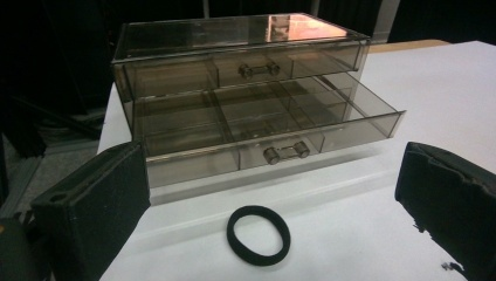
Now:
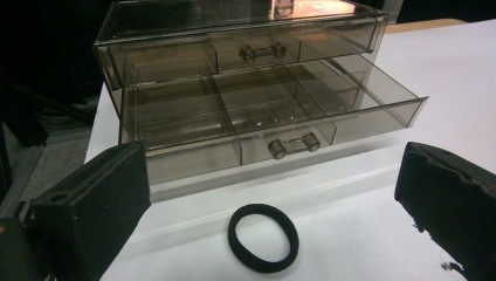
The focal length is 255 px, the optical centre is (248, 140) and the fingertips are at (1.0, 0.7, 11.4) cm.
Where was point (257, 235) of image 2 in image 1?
[253, 233]
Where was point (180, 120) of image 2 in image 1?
[184, 129]
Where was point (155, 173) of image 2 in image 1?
[158, 178]
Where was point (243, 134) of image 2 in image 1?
[241, 141]
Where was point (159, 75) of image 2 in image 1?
[165, 89]
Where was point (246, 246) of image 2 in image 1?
[243, 242]
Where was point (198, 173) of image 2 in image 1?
[199, 177]
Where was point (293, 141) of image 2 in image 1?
[285, 148]
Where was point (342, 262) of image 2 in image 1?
[330, 257]
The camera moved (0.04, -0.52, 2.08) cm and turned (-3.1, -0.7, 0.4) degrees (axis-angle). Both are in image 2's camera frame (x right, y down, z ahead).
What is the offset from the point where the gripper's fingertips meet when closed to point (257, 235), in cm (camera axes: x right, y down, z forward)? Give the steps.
Same point in image 1: (253, 233)
Lens distortion: small
With the camera's turn undone = (253, 233) rotated by (3.1, 0.7, -0.4) degrees = (257, 218)
Shift in y = 218 - 235 = -17 px
Pixels from centre = 218 - 140 = 78 px
Depth = (focal length · move down - pixels from centre · move ahead) / shift = (255 · (-0.52) - 78 · 2.08) / (-17) = (-132.6 - 162.24) / (-17) = -294.84 / (-17) = 17.3 cm
Right of the camera = (x - centre x) · depth / focal length = (257 - 248) · 17.3 / 255 = 0.6 cm
Down from the camera = (y - centre y) · depth / focal length = (235 - 140) · 17.3 / 255 = 6.4 cm
From the fingertips = (right, down, depth) - fingertips = (0.6, 6.4, 17.3) - (1.0, 0.7, 11.4) = (-0.4, 5.7, 5.9) cm
Between the fingers? no
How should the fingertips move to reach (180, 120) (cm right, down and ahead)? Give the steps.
Same point in image 1: (184, 129)
Lens distortion: small
With the camera's turn undone = (184, 129) rotated by (3.1, 0.7, -0.4) degrees = (187, 116)
Shift in x = 187 - 180 = 7 px, too small to triangulate
Estimated depth ≈ 21.6 cm
Right of the camera = (x - centre x) · depth / focal length = (180 - 248) · 21.6 / 255 = -5.8 cm
Down from the camera = (y - centre y) · depth / focal length = (120 - 140) · 21.6 / 255 = -1.7 cm
From the fingertips = (right, down, depth) - fingertips = (-5.8, -1.7, 21.6) - (1.0, 0.7, 11.4) = (-6.8, -2.4, 10.2) cm
Between the fingers? no
